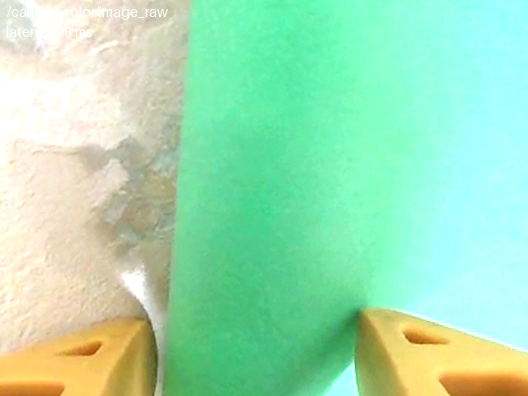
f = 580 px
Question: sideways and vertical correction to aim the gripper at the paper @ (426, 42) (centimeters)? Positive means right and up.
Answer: 2.6, 4.6

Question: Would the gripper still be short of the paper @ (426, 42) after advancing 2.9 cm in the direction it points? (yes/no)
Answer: no

